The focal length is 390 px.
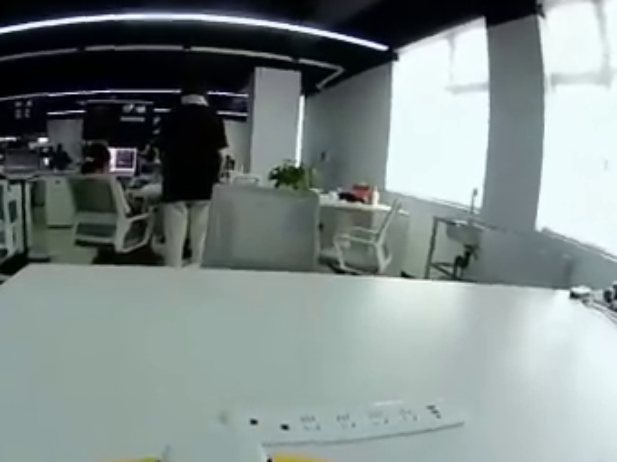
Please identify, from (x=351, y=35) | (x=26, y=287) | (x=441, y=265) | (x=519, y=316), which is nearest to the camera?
(x=26, y=287)

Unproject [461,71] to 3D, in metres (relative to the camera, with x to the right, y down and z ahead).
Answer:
(1.577, -1.585, 3.352)

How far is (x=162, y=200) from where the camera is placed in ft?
8.158

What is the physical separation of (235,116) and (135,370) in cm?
594.7

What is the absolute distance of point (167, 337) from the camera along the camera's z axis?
1.695ft

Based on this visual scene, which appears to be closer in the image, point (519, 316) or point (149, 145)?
point (519, 316)

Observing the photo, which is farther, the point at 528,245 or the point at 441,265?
the point at 441,265

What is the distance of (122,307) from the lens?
1.966 feet

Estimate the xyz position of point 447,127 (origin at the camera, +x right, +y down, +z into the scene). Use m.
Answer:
(1.429, -1.056, 3.606)

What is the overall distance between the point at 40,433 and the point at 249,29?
513.5 cm

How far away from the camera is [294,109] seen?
599.5 centimetres

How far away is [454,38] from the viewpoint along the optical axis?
339.5 cm

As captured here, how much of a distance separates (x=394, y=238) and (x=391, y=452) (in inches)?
127.03

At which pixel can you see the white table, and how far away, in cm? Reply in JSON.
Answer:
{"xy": [166, 337], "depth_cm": 51.6}

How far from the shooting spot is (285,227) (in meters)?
1.573

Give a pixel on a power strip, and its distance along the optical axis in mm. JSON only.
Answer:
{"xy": [343, 415], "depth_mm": 399}

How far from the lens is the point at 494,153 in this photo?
287.1 cm

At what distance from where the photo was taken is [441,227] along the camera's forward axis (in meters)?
3.191

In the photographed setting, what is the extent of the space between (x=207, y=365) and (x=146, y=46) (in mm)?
5285
